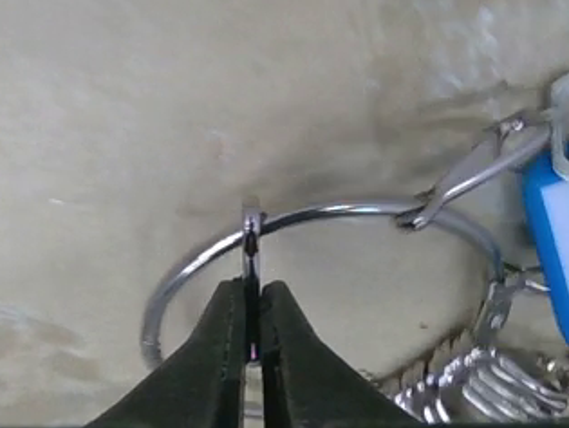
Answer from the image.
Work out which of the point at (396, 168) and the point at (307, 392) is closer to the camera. point at (307, 392)
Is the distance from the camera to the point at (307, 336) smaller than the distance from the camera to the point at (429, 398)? yes
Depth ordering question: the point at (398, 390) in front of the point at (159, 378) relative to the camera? no
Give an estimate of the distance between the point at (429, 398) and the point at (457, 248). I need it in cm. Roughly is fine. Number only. 5
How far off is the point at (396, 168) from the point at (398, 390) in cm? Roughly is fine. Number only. 7
